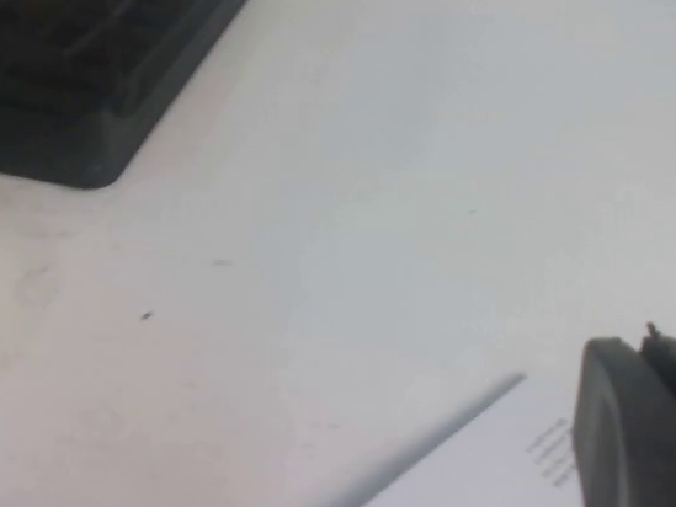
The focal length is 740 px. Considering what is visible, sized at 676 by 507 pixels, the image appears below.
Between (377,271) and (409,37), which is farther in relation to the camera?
(409,37)

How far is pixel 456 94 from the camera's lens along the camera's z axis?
53.3 centimetres

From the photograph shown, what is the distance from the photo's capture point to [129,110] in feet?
1.367

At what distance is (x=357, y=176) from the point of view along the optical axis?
44.2cm

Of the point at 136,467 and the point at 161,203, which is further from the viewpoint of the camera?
the point at 161,203

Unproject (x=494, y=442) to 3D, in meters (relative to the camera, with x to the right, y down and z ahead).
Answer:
(0.063, 0.076, 0.300)

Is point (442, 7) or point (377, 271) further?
point (442, 7)

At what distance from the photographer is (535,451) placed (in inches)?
11.74

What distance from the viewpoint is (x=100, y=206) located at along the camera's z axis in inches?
15.60

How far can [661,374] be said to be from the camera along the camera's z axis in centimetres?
9.8

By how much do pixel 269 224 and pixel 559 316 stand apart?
0.157 m

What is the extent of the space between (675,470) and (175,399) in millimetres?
255

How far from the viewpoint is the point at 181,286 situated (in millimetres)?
357

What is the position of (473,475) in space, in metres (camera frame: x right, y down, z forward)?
(0.052, 0.085, 0.287)

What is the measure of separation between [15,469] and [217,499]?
7.4 cm

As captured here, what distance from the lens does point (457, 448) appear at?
0.972 ft

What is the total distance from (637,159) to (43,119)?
362 mm
